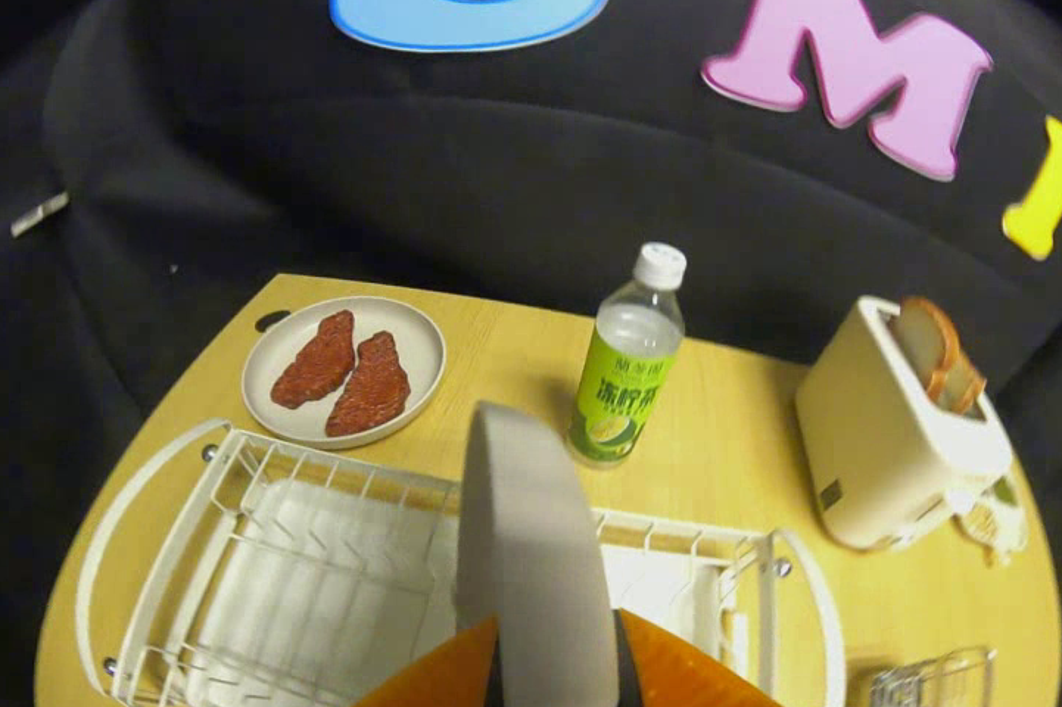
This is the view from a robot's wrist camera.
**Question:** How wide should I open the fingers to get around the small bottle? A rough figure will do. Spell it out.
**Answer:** Five centimetres.

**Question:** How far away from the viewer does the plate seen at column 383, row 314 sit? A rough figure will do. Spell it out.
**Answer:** Forty-seven centimetres.

